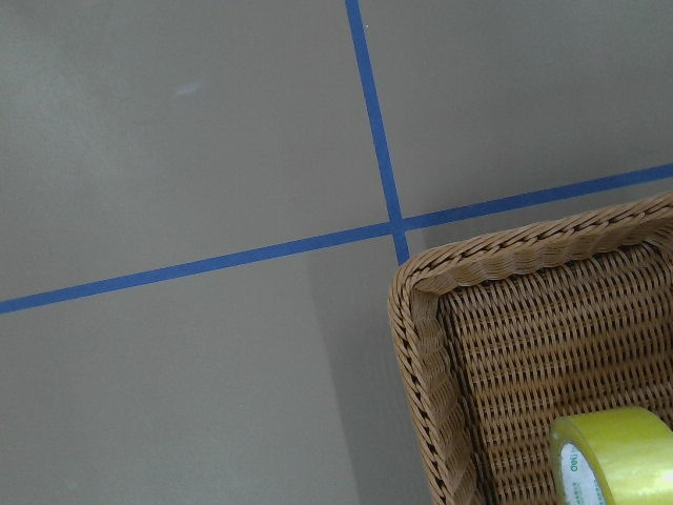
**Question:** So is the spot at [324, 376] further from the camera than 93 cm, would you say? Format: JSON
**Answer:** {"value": false}

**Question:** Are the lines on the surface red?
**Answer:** No, they're blue.

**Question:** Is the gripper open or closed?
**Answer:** Can't tell, no gripper is visible.

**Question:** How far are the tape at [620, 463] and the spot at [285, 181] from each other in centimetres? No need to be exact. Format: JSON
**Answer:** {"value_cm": 29}

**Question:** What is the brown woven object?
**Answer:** A wicker basket.

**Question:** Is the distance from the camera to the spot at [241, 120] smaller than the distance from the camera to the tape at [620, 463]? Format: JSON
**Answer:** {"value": false}

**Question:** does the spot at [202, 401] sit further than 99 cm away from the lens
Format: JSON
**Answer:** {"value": false}

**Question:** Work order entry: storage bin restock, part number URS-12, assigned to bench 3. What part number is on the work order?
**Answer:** The part number is URS-12.

